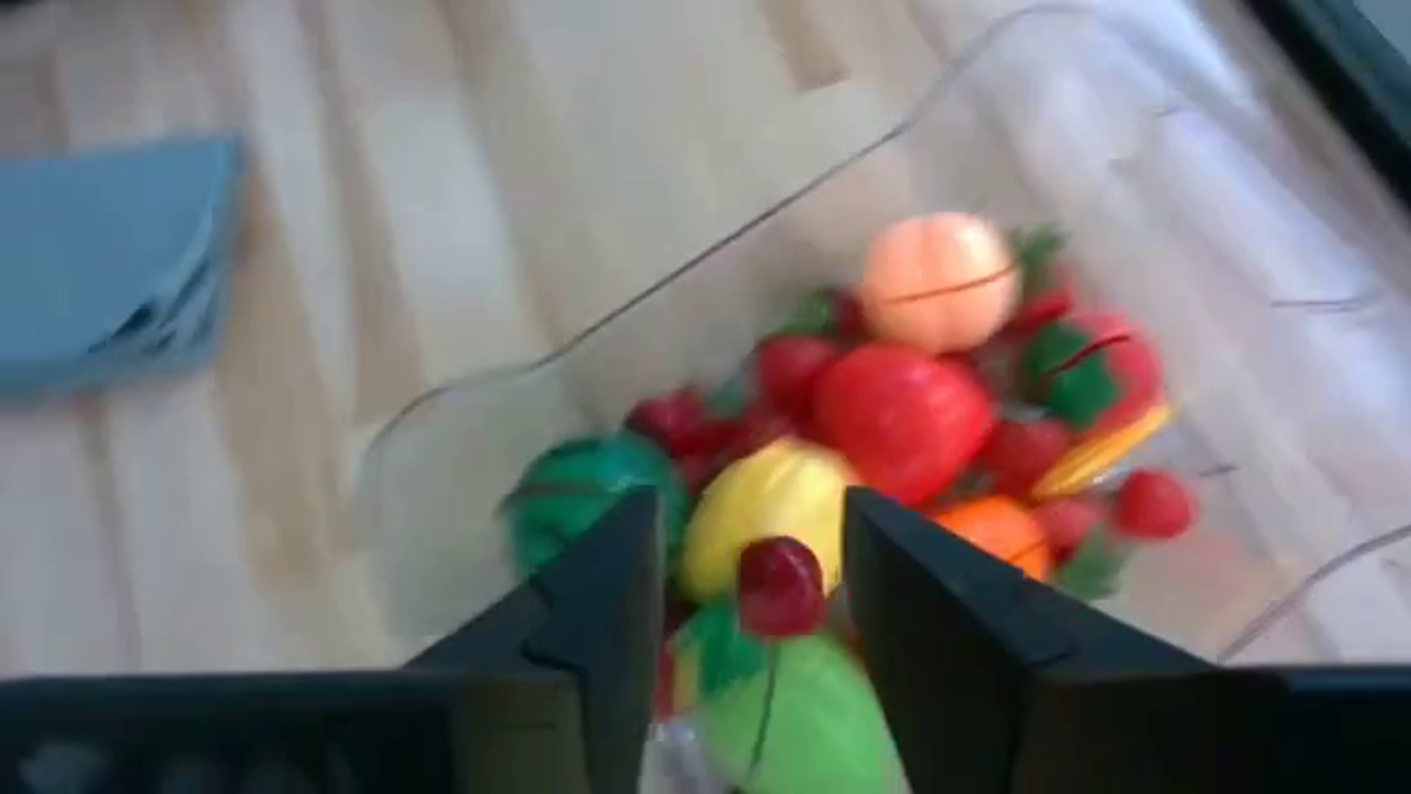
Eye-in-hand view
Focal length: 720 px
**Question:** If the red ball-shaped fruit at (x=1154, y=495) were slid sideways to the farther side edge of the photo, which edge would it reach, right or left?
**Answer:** Left

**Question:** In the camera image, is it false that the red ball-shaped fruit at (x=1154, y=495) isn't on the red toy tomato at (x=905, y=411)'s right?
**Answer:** Yes

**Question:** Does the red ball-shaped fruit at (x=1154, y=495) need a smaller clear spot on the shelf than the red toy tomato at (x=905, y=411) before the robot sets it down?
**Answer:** Yes

